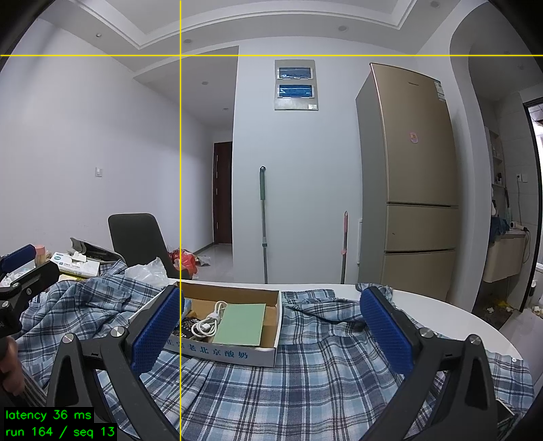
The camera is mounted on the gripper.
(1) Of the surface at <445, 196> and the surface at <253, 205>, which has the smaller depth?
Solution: the surface at <445, 196>
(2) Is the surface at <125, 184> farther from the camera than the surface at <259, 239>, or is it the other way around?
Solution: the surface at <125, 184>
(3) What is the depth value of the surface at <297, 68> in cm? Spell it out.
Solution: one hundred thirty-one centimetres
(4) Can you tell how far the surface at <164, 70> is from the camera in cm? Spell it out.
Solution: one hundred fifty-six centimetres
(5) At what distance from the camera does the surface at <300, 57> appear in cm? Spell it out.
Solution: one hundred twenty-nine centimetres
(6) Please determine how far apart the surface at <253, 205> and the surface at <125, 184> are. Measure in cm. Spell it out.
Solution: one hundred forty-seven centimetres
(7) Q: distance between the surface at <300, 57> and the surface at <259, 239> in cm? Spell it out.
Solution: one hundred fifty-five centimetres
